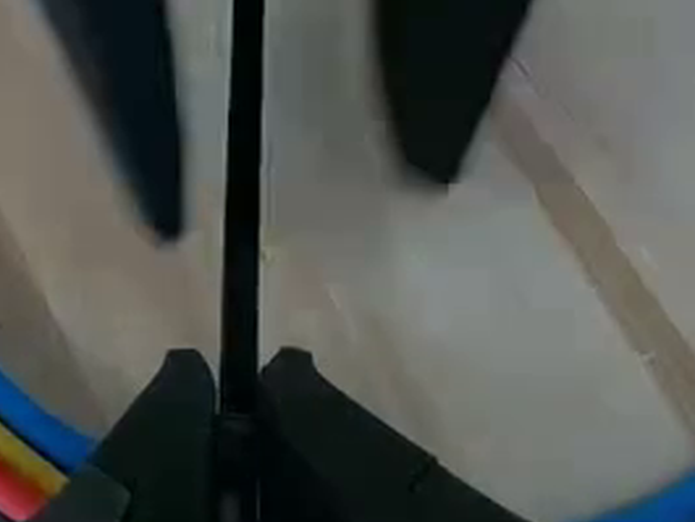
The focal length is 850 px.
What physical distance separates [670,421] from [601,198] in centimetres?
3.8

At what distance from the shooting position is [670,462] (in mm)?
140

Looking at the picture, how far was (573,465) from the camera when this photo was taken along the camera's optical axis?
0.134m

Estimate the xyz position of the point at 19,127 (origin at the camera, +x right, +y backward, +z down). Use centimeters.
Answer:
(-5.0, -12.4, -2.1)

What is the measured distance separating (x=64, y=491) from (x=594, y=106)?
0.125 m

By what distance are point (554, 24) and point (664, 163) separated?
3.2cm

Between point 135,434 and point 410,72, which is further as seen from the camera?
point 410,72

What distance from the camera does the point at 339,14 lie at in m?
0.152

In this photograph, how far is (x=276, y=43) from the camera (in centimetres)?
14.5

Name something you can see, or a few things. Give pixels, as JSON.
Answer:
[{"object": "thin black ziptie", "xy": [239, 77]}]

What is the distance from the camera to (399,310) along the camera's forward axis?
0.439 feet

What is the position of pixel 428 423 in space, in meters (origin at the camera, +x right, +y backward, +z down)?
(0.011, -0.129, 0.023)

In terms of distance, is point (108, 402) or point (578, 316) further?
point (578, 316)

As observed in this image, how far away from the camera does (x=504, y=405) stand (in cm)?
13.4

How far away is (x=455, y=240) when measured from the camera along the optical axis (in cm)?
14.2

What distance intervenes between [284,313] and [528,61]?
0.225 feet

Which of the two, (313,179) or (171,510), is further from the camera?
(313,179)

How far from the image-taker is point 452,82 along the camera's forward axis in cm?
11.6
